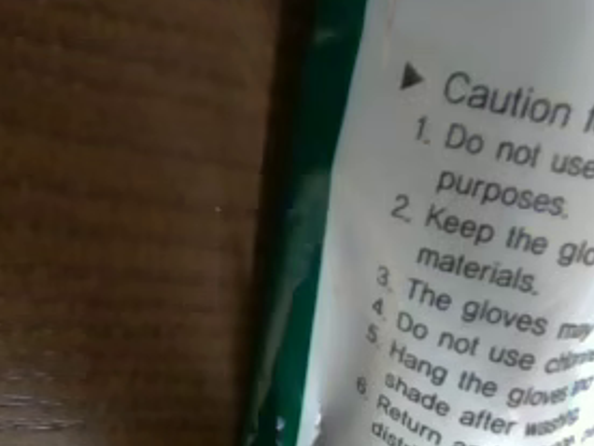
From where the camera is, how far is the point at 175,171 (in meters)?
0.070

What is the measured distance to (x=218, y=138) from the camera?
0.230 ft

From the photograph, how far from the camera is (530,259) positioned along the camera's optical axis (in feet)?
0.216

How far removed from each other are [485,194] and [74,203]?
0.038 meters

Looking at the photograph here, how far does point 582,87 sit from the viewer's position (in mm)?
61

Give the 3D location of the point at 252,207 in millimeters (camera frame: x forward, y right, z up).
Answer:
(75, -5, 1)

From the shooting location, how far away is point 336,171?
0.227 ft

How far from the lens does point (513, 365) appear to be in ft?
0.231

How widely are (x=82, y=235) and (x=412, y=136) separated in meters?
0.033

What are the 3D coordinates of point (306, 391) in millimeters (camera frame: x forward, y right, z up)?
(80, 1, -19)

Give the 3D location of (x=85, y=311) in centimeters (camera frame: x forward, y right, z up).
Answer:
(7.1, -2.2, -0.9)

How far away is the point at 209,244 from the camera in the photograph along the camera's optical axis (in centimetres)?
7.4

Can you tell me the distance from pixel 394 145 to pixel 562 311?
0.023m

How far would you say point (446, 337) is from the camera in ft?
0.229

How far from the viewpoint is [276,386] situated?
3.21 inches
